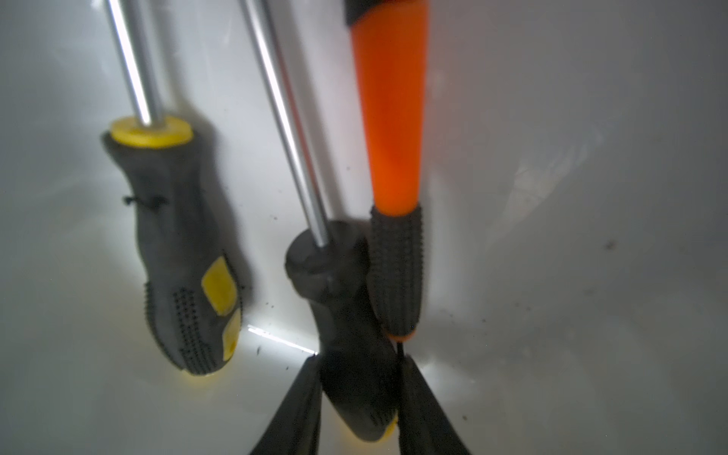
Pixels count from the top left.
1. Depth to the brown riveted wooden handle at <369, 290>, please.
I don't see a brown riveted wooden handle.
